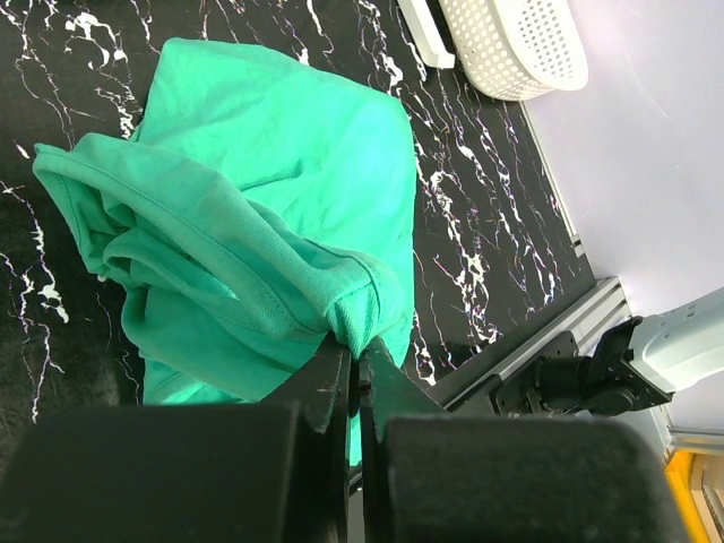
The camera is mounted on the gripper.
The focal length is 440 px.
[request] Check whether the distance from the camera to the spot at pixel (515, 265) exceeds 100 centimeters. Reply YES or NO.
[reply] NO
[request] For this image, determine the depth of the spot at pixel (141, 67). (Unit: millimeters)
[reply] About 346 millimeters.
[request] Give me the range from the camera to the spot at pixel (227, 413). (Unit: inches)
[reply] It's roughly 1.4 inches from the lens.
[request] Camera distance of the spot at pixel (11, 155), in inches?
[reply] Roughly 11.1 inches.
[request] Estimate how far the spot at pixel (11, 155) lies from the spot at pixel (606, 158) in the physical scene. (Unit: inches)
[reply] Straight line: 30.2 inches.
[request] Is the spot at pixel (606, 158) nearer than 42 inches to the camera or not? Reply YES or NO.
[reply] YES
